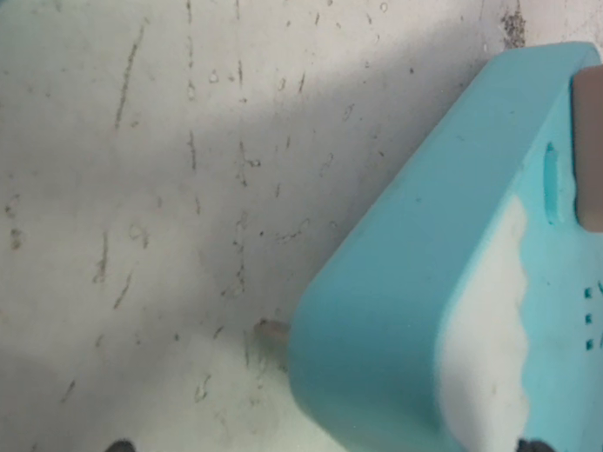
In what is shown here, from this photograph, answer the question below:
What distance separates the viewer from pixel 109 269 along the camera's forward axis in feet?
0.379

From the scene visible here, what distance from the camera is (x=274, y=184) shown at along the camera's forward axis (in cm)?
13.8

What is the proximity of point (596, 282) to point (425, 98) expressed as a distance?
6.9cm

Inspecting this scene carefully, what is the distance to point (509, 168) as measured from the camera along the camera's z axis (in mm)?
123

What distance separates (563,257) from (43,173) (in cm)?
11.7

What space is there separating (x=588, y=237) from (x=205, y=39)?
0.113 metres

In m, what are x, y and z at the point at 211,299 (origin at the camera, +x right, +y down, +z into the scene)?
(-0.019, 0.014, 0.129)

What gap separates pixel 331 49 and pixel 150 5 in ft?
0.159

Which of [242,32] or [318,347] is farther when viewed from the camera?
[242,32]

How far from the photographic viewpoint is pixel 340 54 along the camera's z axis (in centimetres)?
14.9

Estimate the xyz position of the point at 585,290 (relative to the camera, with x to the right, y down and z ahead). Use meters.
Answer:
(0.076, 0.015, 0.155)

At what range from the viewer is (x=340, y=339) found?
106 mm

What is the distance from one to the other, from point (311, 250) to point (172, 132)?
44 millimetres

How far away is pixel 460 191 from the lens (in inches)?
4.82

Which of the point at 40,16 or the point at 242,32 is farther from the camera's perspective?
the point at 242,32

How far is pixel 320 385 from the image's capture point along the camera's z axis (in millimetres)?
109

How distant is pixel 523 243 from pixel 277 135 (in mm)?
60

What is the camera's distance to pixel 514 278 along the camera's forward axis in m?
0.119

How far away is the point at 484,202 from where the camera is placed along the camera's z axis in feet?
0.382

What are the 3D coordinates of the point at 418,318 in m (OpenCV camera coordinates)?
(0.020, 0.014, 0.100)
